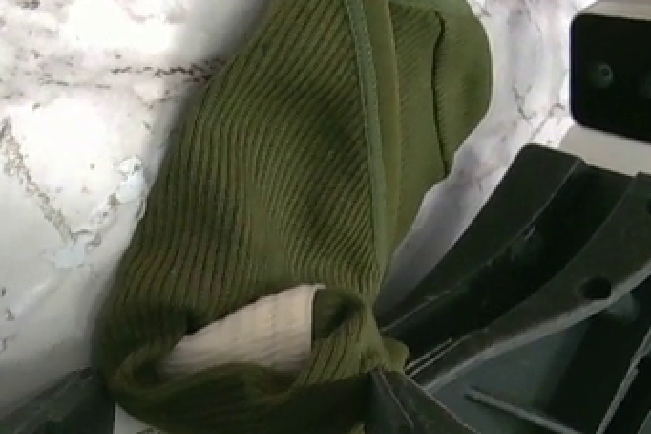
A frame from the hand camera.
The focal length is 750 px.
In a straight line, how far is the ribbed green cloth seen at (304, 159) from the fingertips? It measures 2 in.
